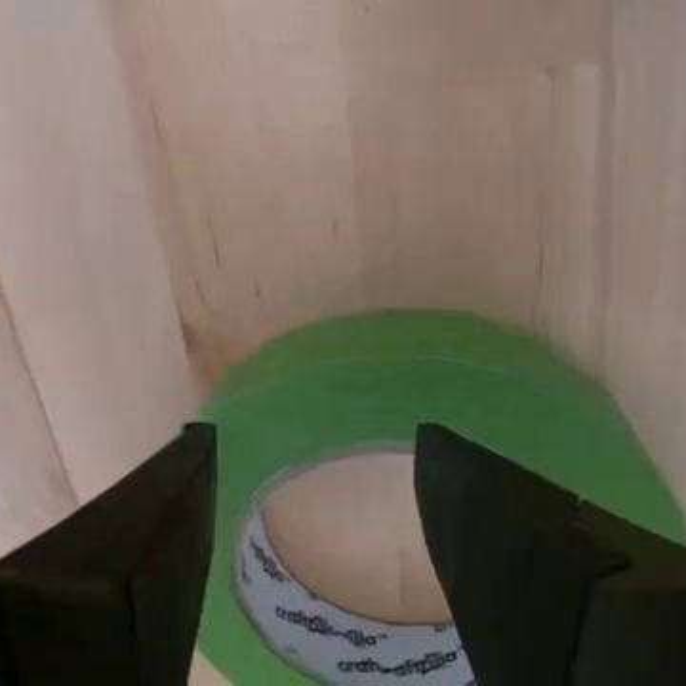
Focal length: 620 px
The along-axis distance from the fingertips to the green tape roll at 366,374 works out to 17 mm.
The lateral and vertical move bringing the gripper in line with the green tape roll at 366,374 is 10 mm to the right and 9 mm up.
